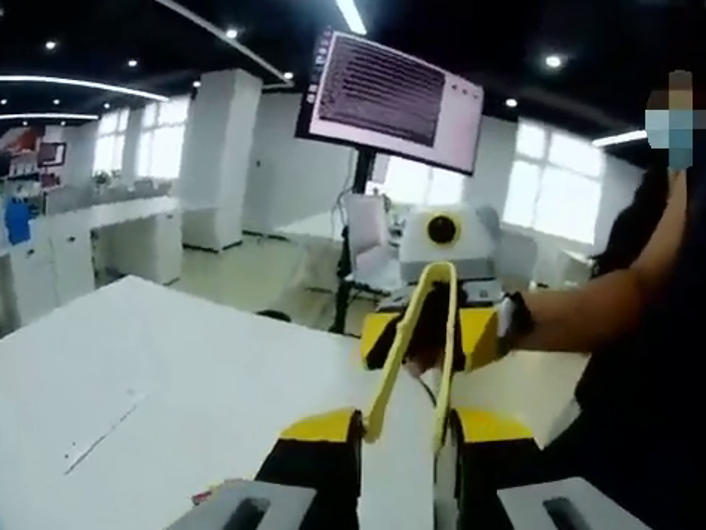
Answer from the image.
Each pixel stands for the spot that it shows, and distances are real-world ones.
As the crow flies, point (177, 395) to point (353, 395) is 388 mm.
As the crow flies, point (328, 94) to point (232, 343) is 708 mm.
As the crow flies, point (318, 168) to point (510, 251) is 2966 mm.
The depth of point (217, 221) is 4030 mm.
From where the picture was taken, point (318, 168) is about 4543 mm away.
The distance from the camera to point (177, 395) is 541 mm.
